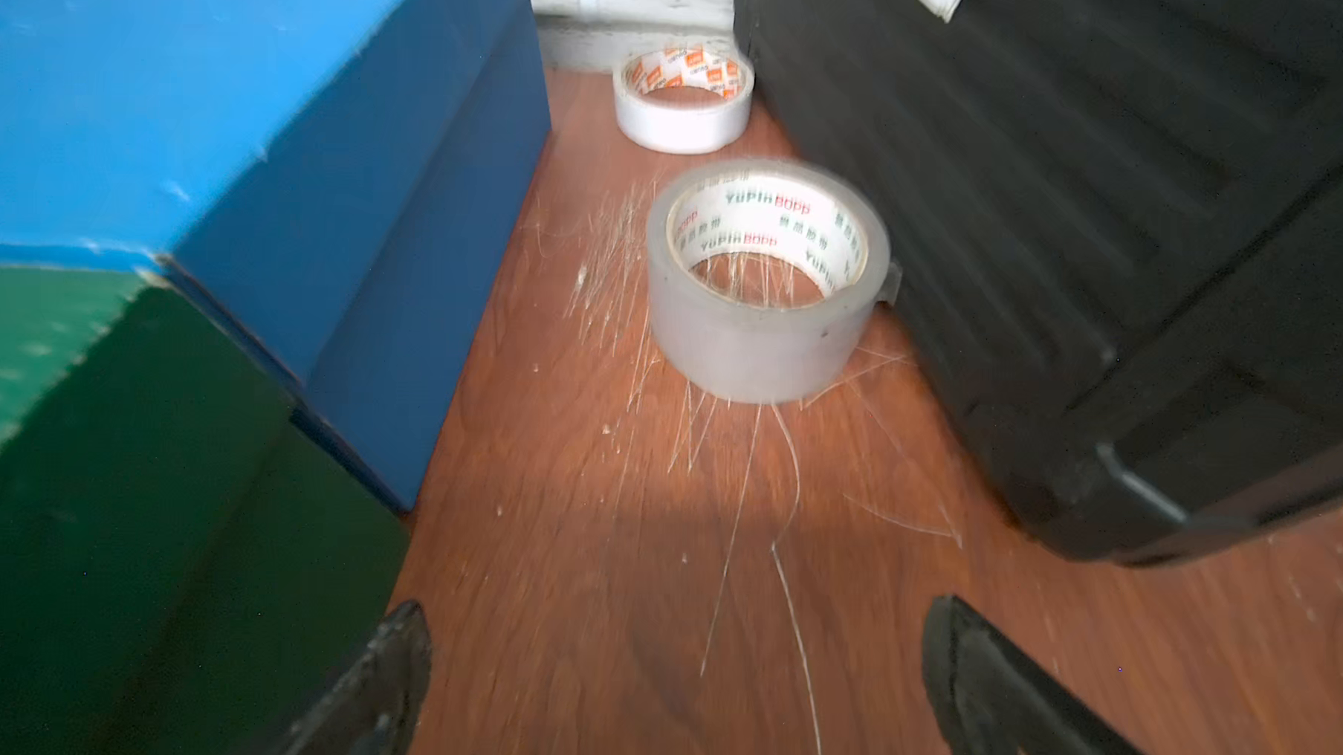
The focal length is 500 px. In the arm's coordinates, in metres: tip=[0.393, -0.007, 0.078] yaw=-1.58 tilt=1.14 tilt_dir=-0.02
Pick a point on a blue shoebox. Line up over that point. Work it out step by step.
Blue shoebox: at (224, 99)
Where the gripper would land: (682, 681)
Error right in the picture ≈ -0.105 m
Error up in the picture ≈ 0.088 m
Picture right, in the arm's axes = (cos(yaw), sin(yaw)) = (cos(-1.58), sin(-1.58)) = (-0.009, -1.000)
Picture up, in the arm's axes = (-sin(yaw), cos(yaw)) = (1.000, -0.009)
Move = error right × picture right + error up × picture up = -0.105 × (-0.009, -1.000) + 0.088 × (1.000, -0.009) = (0.089, 0.104) m
New position = tip + move = (0.393, -0.007) + (0.089, 0.104) = (0.482, 0.097) m
Length of the move = √(0.089² + 0.104²) = 0.137 m
Lined up already (within 0.02 m)? 0.137 ≥ 0.02, so no
